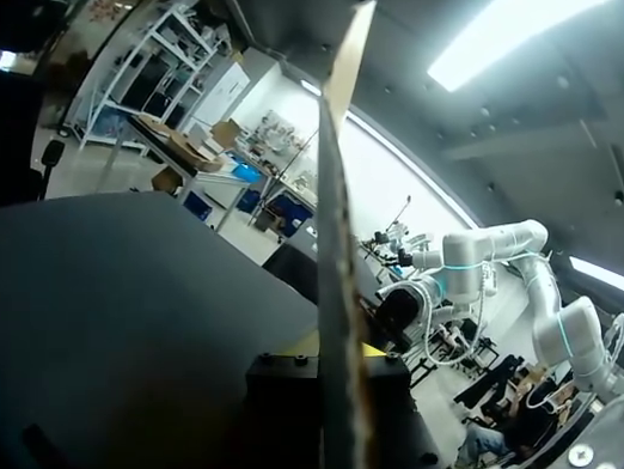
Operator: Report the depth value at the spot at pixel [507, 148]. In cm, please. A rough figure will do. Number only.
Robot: 223
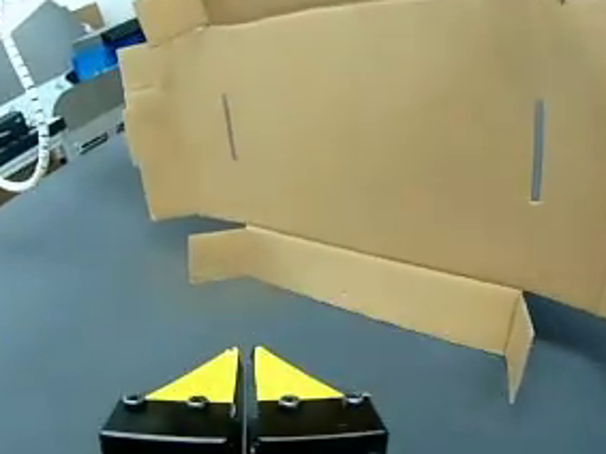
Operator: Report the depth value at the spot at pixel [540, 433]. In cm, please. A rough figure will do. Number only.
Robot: 17
